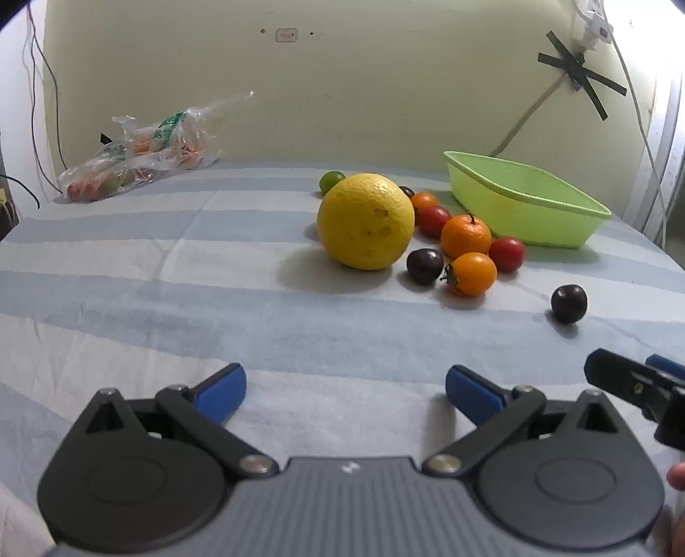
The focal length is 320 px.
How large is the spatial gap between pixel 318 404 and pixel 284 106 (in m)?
0.468

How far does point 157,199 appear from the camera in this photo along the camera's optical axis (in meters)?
0.331

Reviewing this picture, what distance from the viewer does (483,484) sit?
4.8 centimetres

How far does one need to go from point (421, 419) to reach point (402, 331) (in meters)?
0.058

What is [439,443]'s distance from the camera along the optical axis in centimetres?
12.6

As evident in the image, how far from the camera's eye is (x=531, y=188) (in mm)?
382

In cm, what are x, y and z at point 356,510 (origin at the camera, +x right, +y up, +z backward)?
(0.1, -3.6, -4.5)

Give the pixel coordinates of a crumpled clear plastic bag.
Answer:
(141,154)

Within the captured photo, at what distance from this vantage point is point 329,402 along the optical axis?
0.141 m

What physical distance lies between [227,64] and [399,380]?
51.9 cm

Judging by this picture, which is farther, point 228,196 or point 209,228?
point 228,196

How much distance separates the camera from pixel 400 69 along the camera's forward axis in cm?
40.0

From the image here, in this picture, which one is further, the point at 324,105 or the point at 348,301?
the point at 324,105

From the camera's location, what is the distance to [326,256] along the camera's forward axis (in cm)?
24.0

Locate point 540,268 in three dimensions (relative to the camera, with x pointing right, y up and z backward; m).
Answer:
(0.170, 0.023, -0.247)

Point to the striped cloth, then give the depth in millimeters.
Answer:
[171, 274], 210 millimeters

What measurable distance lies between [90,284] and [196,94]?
1.286 feet

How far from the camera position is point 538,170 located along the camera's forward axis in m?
0.372
